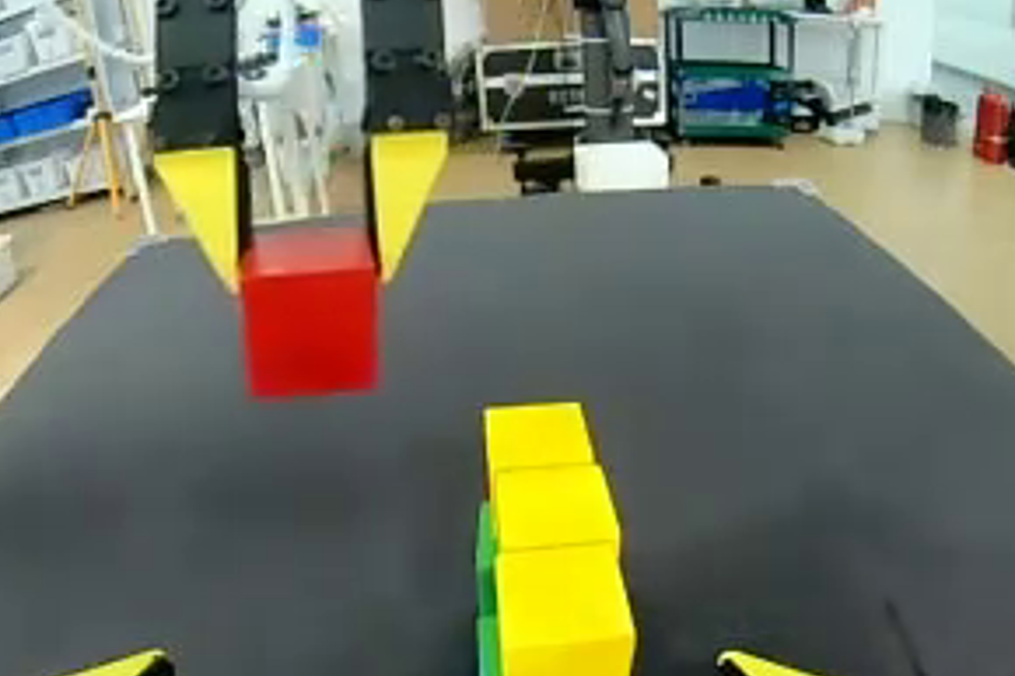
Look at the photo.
Query: narrower than 3 inches, the red cube at (302,274)?
Result: Yes.
Query: Find the distance between the end yellow cube at (544,432) and the red cube at (302,274). Answer in inches. A rough figure will do. Tell me briefly.
Result: 4 inches
Query: i need the depth for the end yellow cube at (544,432)
Answer in inches. A rough figure will do. Tell me briefly.
Result: Somewhere near 9 inches.
